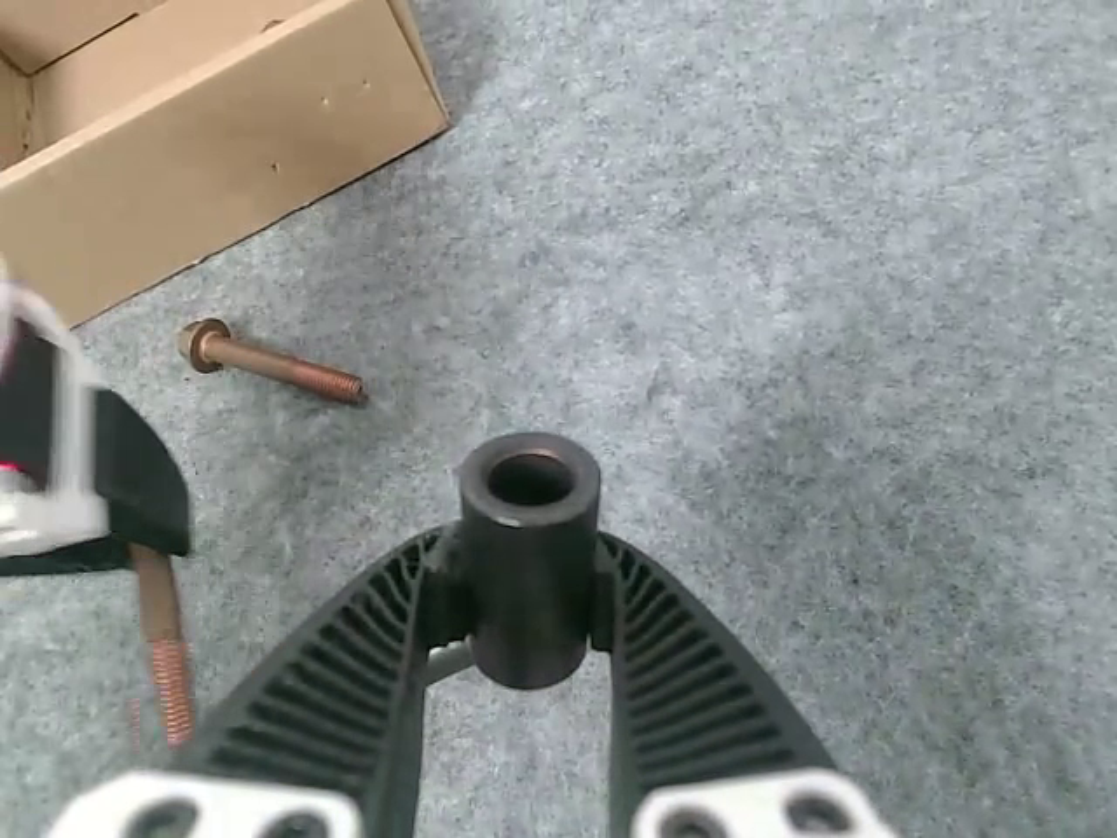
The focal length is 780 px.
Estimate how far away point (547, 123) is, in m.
0.31
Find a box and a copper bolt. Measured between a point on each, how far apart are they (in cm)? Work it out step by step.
Box: at (168, 126), depth ≈ 27.2 cm
Copper bolt: at (206, 344), depth ≈ 28.8 cm
Gap across the image ≈ 7.4 cm
Depth gap = 28.8 − 27.2 = 1.6 cm
Total distance = √(gap across the image² + depth gap²) = √(7.4² + 1.6²) = 7.6 cm
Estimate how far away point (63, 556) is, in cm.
17.4
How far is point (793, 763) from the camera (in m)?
0.08
